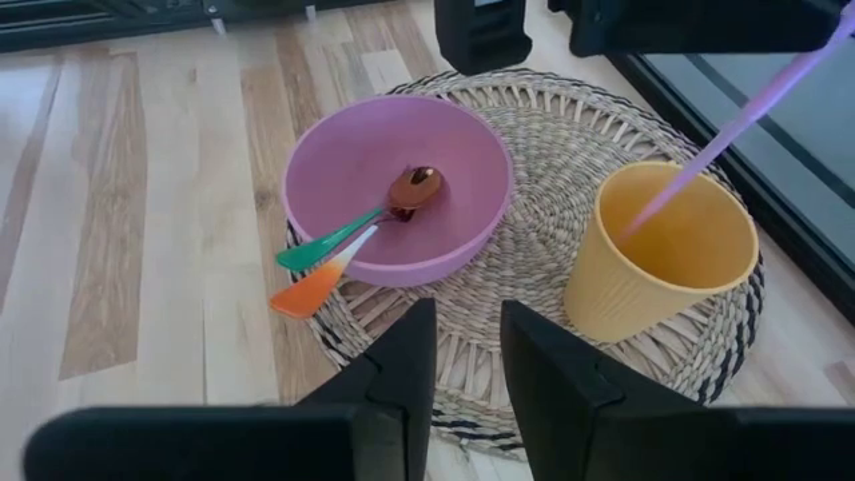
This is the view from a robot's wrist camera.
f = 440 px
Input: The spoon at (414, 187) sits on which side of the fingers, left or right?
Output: Left, no doubt.
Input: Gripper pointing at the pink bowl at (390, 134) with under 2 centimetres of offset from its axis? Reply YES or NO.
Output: NO.
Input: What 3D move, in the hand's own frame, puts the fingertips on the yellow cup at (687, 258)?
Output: You'd move 14.1 centimetres to the right, 4.3 centimetres down and 13.9 centimetres forward.
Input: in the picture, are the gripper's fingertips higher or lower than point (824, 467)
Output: The gripper's fingertips are higher in the picture.
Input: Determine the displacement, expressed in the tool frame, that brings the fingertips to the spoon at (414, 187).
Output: In the gripper's own frame, the offset from the fingertips to the spoon at (414, 187) is 2.2 centimetres to the left, 2.4 centimetres down and 23.2 centimetres forward.
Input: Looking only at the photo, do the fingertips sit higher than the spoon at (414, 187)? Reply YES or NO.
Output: NO.
